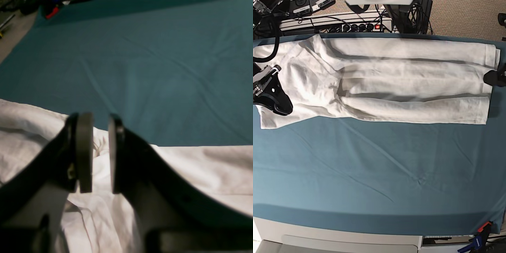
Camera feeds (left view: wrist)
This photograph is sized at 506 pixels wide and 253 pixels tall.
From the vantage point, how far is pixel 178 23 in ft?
1.431

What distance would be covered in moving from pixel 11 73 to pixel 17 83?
6.5cm

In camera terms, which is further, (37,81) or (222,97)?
(37,81)

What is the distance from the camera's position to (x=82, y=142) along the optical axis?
0.087 meters

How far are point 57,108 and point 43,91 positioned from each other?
0.273 feet

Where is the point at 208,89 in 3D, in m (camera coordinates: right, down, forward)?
(0.129, -0.059, 0.329)

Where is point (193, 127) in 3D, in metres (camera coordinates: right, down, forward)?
(0.097, 0.001, 0.302)

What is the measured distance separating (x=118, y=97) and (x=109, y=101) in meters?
0.018

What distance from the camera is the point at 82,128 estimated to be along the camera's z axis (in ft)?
0.291

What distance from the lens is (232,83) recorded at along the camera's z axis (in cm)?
32.3

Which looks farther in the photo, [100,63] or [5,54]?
[5,54]

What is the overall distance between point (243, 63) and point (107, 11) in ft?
1.281

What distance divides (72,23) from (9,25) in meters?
0.359

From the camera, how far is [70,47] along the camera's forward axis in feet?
1.652

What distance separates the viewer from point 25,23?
26.77 inches

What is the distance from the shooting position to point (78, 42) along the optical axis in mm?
506

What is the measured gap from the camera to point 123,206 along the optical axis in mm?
255

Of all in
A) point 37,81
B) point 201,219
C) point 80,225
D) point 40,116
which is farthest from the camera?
point 37,81

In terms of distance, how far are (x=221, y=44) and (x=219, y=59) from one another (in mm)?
35

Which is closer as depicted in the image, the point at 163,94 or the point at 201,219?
the point at 201,219

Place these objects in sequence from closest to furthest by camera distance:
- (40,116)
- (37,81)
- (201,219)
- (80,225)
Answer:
(201,219)
(80,225)
(40,116)
(37,81)

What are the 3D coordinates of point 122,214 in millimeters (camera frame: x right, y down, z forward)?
(-7, 114, 251)

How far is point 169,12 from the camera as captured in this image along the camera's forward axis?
46.3 cm
